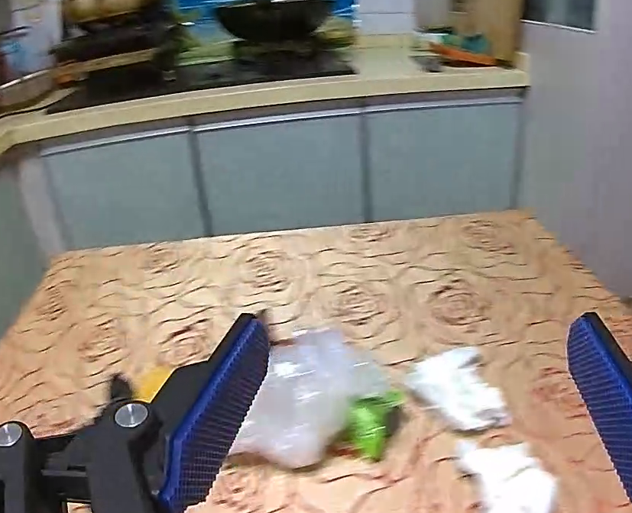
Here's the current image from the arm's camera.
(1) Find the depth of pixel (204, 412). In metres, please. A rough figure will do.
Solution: I'd say 0.09 metres.
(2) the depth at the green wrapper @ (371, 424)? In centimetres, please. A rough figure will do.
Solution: 30 centimetres from the camera.
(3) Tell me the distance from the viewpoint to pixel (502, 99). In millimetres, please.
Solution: Approximately 957 millimetres.
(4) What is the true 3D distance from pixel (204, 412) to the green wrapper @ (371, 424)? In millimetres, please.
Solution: Roughly 234 millimetres.
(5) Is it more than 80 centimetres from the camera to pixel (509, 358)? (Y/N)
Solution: N
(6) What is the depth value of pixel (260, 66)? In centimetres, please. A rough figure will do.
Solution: It's roughly 109 centimetres from the lens.
